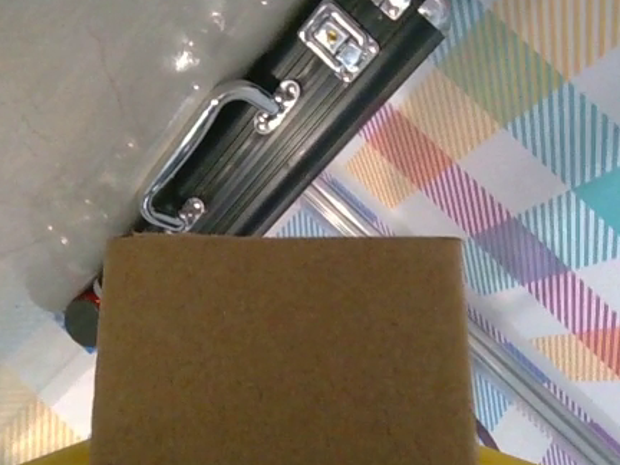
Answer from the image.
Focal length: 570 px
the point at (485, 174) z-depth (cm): 61.4
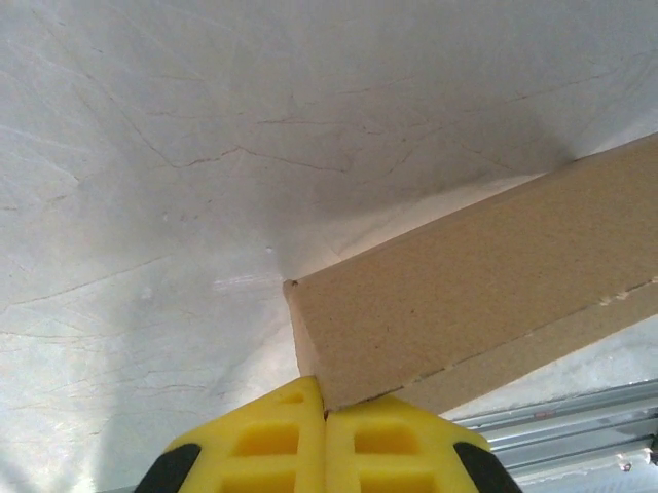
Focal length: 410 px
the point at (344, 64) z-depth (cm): 20.7
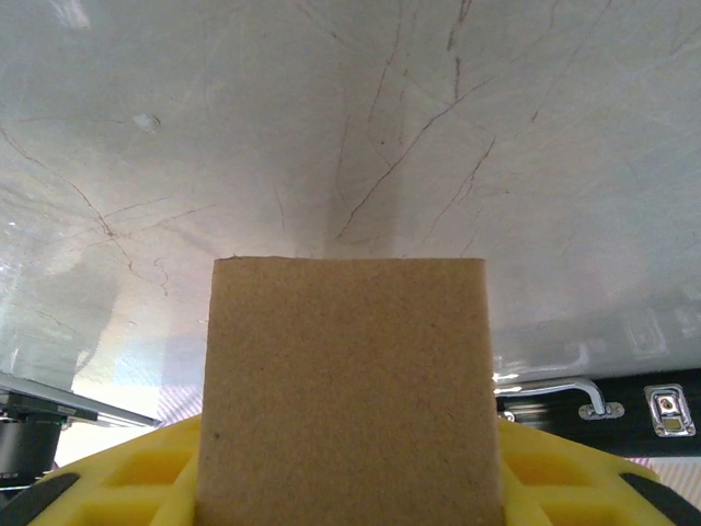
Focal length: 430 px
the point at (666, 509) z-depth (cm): 5.5
